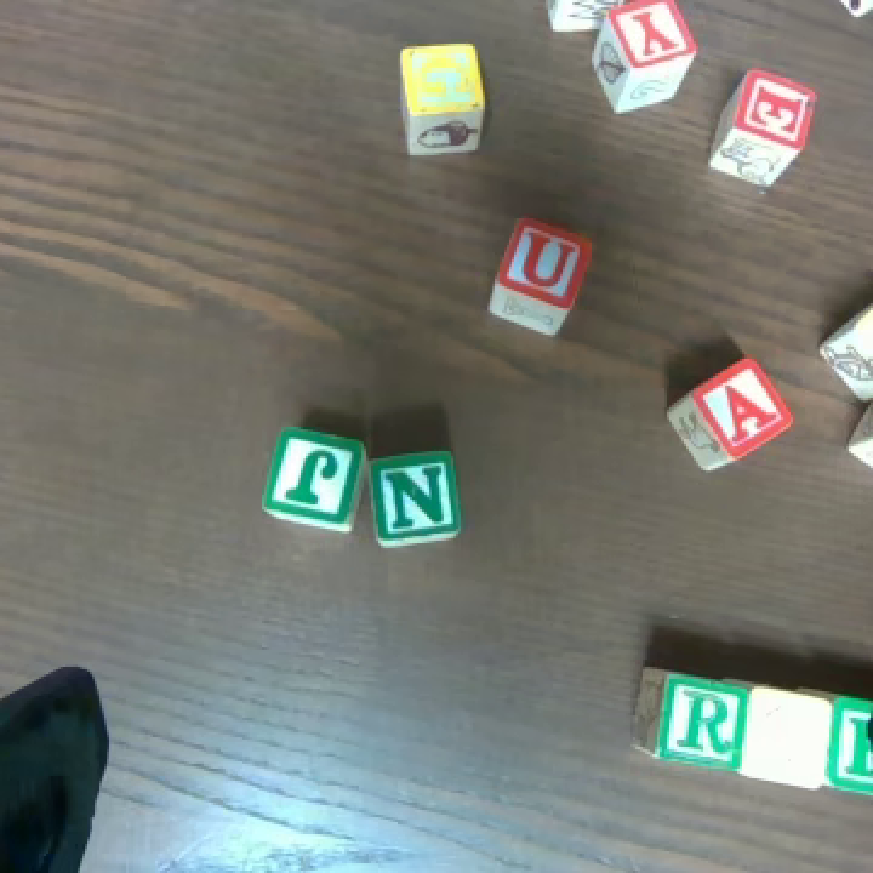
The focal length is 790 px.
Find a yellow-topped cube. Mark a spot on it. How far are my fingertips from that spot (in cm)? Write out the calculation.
Where the fingertips would meet: pixel (471, 716), depth: about 9.5 cm
Yellow-topped cube: pixel (440, 86), depth: about 30.6 cm
Ahead = object depth - fingertip depth = 30.6 - 9.5 = 21.1 cm
Right of the fingertips: about -1.4 cm
Down from the fingertips: about -17.1 cm
Total distance = sqrt(ahead^2 + right^2 + down^2) = sqrt(21.1^2 + (-1.4)^2 + (-17.1)^2) = 27.2 cm
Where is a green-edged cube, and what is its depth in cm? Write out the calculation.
Position in the image: (849, 767)
Edge pixels: (852, 699), (852, 791)
Apparent span = 791 - 699 = 92 px
Physical span: about 3.1 cm
Distance from the camera = focal length * physical span / apparent span = 790 * 3.1 / 92 = 26.6 cm
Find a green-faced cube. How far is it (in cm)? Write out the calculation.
Position in the image: (316, 464)
Edge pixels: (270, 470), (358, 488)
Apparent span = sqrt((358 - 270)^2 + (488 - 470)^2) = 90 px
Physical span: about 3.1 cm
Distance from the camera = focal length * physical span / apparent span = 790 * 3.1 / 90 = 27.2 cm
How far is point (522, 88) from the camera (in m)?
0.344
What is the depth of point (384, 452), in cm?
30.7
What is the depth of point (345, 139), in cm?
33.2
